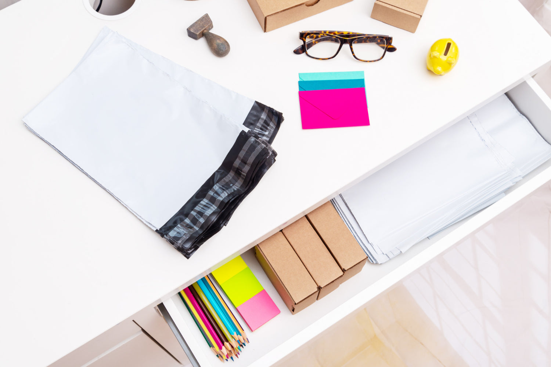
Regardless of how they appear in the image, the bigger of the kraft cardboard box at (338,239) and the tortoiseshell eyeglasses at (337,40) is the tortoiseshell eyeglasses.
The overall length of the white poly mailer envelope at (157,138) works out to 29.6 cm.
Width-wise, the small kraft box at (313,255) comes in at 4.1 cm.
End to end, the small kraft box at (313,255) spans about 11.2 cm.
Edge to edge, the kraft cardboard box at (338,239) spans 4.1 cm.
